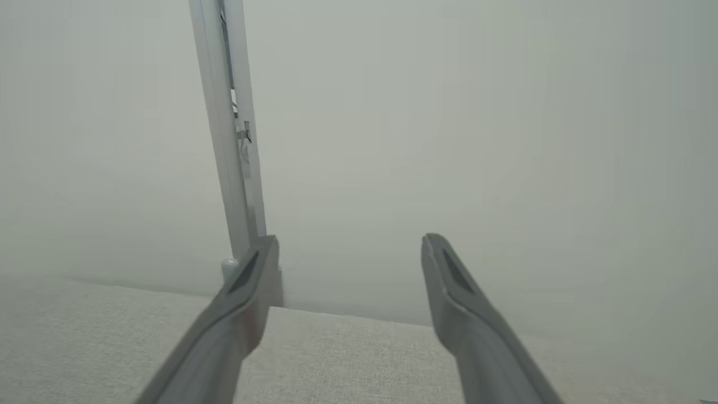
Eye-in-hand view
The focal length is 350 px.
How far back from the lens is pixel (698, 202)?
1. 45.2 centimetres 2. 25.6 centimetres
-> 1
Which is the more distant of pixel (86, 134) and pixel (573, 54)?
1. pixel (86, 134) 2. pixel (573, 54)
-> 1
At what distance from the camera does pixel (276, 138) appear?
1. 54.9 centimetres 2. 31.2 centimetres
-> 1
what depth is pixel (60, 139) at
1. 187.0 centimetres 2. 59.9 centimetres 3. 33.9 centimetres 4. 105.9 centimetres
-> 2
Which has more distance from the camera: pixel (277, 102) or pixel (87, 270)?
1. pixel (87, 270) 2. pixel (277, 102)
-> 1
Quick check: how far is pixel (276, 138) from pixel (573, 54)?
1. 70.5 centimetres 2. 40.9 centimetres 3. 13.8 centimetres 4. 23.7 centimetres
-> 2
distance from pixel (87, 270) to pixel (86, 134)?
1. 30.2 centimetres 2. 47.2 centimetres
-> 1
